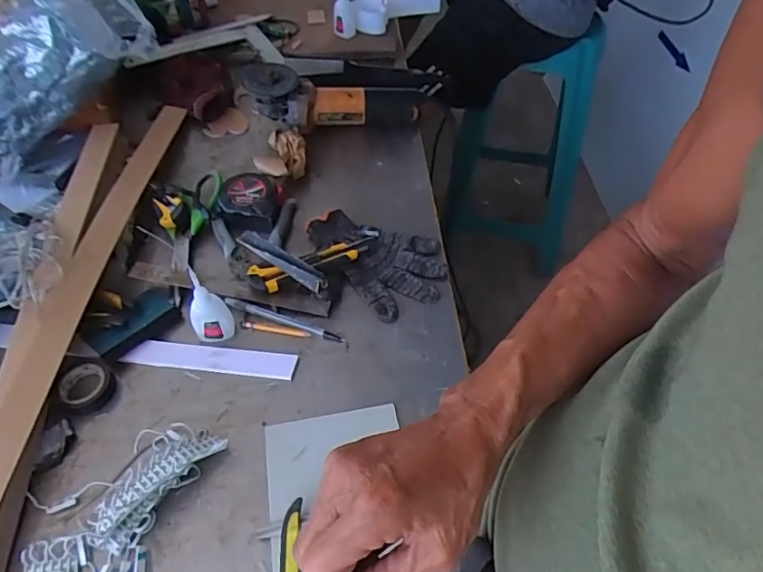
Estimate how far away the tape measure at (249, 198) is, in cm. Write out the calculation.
Edge pixels: (218, 196), (280, 196)
Actual size across the line of sight ~ 8.7 cm
Size in pixels = 280 - 218 = 62 px
Focal length ~ 530 px
Depth = focal length * actual size / size in pixels = 530 * 8.7 / 62 = 74.4 cm
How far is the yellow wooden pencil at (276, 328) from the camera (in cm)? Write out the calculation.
Edge pixels: (241, 323), (310, 334)
Actual size across the line of sight ~ 8.4 cm
Size in pixels = sqrt((310 - 241)**2 + (334 - 323)**2) = 70 px
Depth = focal length * actual size / size in pixels = 530 * 8.4 / 70 = 63.6 cm
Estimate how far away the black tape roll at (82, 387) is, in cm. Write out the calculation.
Edge pixels: (55, 387), (116, 387)
Actual size across the line of sight ~ 6.6 cm
Size in pixels = 116 - 55 = 61 px
Depth = focal length * actual size / size in pixels = 530 * 6.6 / 61 = 57.3 cm
